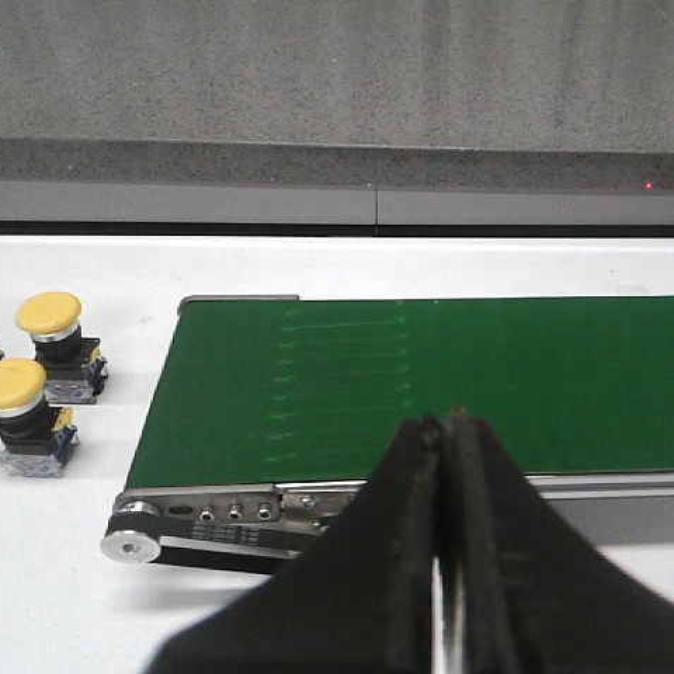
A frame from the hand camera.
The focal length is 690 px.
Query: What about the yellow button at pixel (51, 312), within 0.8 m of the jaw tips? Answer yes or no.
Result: Yes
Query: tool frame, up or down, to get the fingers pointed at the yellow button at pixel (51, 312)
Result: Down
